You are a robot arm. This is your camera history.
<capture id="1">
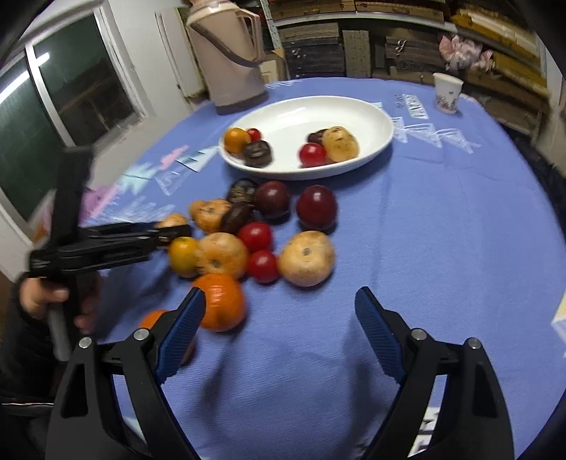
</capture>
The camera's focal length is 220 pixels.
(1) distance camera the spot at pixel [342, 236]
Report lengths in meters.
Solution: 0.20
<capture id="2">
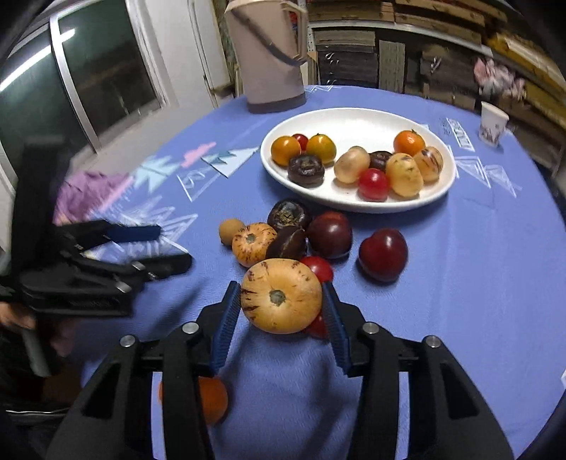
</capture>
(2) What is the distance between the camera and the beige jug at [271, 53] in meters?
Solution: 0.35
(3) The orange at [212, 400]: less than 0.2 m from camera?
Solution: yep
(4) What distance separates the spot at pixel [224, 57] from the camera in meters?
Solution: 1.22
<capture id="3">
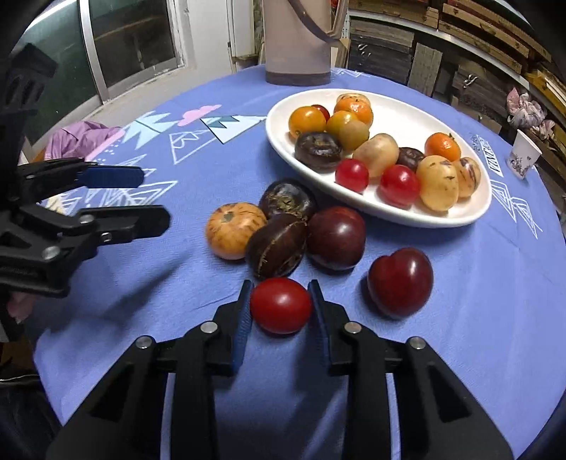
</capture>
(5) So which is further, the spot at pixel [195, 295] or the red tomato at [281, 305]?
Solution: spot at pixel [195, 295]
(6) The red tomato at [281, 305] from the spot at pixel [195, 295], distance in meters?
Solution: 0.07
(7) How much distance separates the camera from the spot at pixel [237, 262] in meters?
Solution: 0.15
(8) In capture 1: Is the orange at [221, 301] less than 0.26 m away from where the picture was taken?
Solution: yep
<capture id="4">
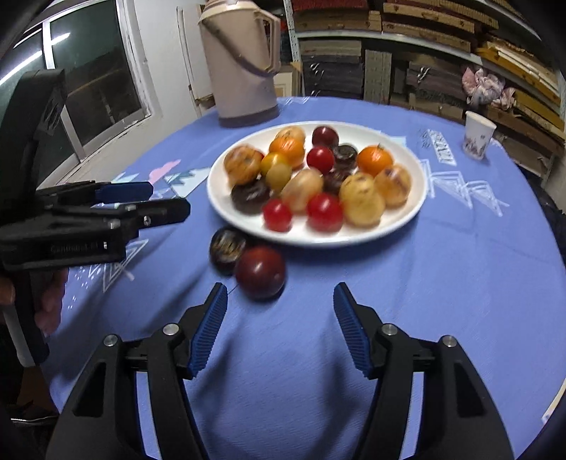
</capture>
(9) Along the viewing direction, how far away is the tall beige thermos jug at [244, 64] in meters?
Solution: 0.34
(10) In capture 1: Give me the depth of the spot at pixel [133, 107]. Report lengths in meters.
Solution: 1.06
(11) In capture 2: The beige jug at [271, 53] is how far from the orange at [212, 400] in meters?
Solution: 0.55
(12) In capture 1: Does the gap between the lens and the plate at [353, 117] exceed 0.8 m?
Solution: nope
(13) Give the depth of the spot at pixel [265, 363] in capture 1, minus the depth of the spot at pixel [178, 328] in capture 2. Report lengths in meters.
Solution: 0.06
